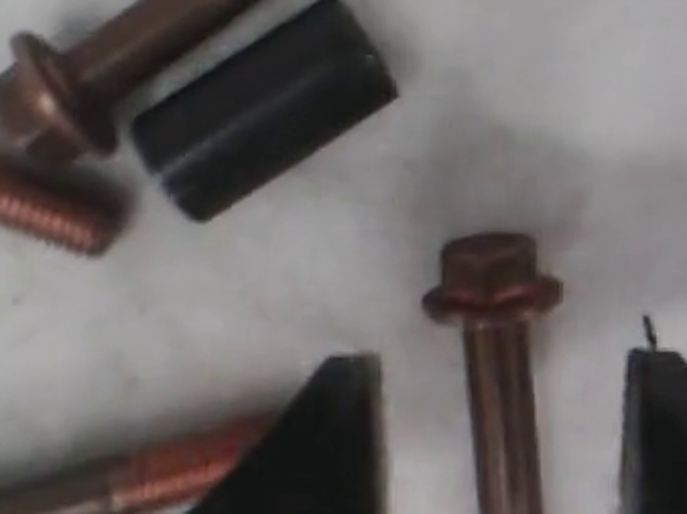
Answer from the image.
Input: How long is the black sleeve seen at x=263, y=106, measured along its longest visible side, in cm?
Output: 3.3 cm
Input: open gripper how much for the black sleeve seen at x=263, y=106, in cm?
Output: 1.6 cm
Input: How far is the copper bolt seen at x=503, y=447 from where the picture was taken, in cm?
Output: 14.4 cm
